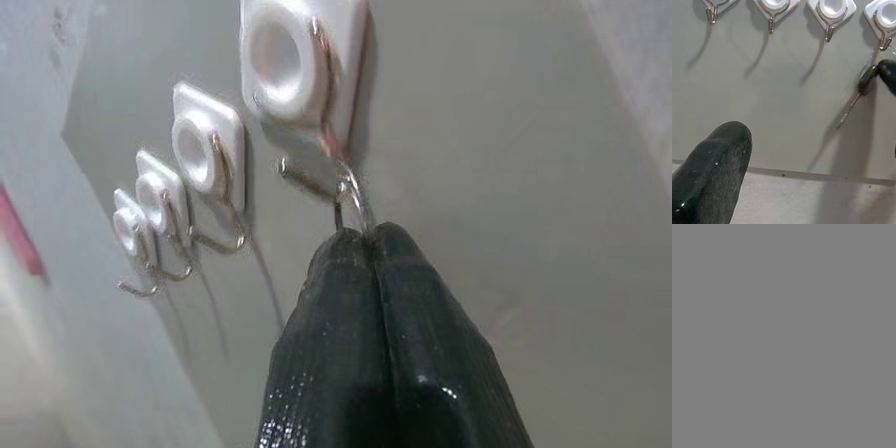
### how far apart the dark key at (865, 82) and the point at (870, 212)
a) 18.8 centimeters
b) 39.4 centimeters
a

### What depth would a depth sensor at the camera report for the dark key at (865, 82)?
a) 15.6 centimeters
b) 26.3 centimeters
b

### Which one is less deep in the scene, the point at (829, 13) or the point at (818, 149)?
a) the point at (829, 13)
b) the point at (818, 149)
a

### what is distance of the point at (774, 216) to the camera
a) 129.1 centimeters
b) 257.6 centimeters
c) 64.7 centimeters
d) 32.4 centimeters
d

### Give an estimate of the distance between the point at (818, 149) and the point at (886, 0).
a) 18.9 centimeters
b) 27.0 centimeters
a

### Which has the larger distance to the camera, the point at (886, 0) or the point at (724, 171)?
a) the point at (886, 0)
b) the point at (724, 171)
a

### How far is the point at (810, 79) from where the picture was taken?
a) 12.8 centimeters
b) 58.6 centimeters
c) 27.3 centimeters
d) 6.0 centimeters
c

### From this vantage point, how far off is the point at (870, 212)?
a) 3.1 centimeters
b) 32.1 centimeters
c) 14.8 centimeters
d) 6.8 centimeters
b

